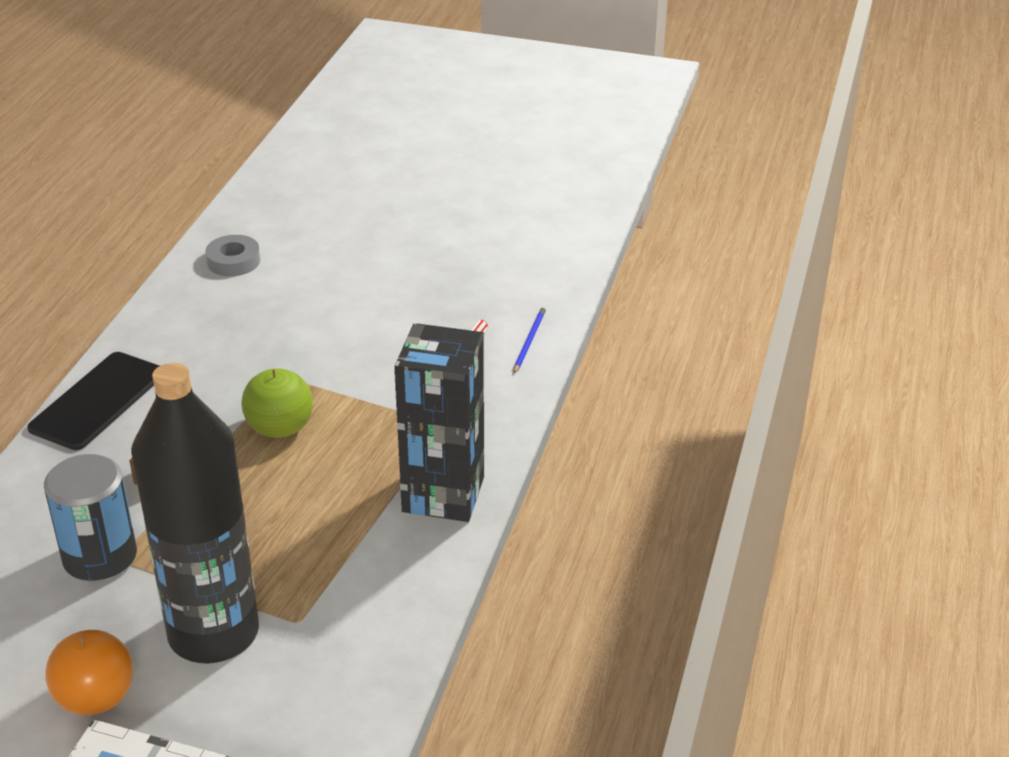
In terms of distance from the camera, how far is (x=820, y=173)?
6.175ft

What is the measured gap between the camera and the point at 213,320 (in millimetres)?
1872

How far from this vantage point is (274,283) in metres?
1.936

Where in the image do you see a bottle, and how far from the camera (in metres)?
(195,522), 1.332 metres

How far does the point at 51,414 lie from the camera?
1.718 m

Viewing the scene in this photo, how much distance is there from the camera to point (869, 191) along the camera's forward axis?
3.466 m

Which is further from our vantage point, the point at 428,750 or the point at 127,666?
the point at 428,750

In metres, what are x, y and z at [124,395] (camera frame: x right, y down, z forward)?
(-0.431, 0.020, 1.744)

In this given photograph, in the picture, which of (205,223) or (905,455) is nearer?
(205,223)

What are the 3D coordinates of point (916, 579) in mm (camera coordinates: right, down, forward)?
(674, 329, 2512)

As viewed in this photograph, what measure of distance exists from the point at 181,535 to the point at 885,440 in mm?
1745

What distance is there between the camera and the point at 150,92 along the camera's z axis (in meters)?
3.823

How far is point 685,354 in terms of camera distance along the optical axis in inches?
117.58

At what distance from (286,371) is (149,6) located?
2823 mm

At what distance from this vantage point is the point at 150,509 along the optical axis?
1.334m

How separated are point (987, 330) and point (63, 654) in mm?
2191

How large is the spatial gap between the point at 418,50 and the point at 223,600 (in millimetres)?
1277

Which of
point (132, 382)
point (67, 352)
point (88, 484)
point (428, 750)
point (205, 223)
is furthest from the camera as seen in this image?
point (67, 352)
